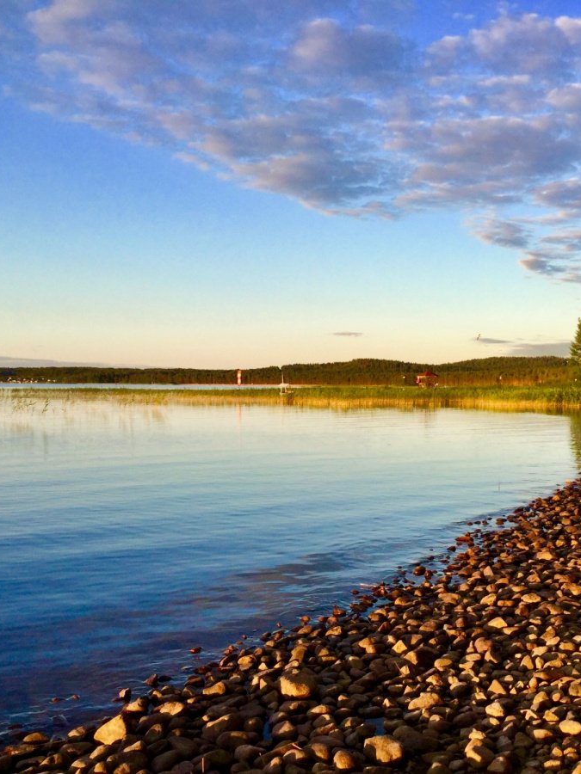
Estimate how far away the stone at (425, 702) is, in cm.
762.5
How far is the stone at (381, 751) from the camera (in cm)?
654.3
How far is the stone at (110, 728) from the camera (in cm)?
714.6
